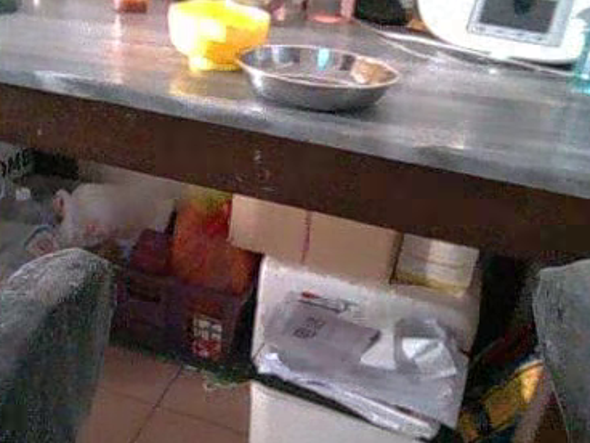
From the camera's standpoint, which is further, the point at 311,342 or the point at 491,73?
the point at 311,342

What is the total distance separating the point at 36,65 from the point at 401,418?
676mm

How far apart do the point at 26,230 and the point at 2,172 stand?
168 mm

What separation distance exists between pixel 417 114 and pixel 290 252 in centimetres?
58.1

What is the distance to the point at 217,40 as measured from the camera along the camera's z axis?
65.2 cm

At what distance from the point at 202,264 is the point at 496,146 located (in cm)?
79.4

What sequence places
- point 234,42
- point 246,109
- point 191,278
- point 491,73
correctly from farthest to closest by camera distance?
point 191,278
point 491,73
point 234,42
point 246,109

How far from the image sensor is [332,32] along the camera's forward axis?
38.29 inches

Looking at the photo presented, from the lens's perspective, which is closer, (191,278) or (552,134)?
(552,134)

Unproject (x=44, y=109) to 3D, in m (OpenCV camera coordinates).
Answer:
(-0.256, -0.114, 0.656)

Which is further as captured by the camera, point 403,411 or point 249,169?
point 403,411

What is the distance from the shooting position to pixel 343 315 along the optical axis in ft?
3.663

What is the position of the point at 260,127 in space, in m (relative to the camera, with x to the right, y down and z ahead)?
(-0.031, -0.083, 0.583)

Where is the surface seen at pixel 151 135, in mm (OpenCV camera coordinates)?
(-143, -86, 647)

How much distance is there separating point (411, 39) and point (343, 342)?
1.551 feet

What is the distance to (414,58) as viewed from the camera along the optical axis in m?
0.870

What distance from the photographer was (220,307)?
1275 mm

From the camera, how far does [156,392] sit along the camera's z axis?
1.265 m

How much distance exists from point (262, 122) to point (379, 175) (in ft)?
0.389

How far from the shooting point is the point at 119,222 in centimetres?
133.2

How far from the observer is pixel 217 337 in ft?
4.299

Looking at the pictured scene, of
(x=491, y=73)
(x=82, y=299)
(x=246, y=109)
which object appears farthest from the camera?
(x=491, y=73)

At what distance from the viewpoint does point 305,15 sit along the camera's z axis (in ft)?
3.496
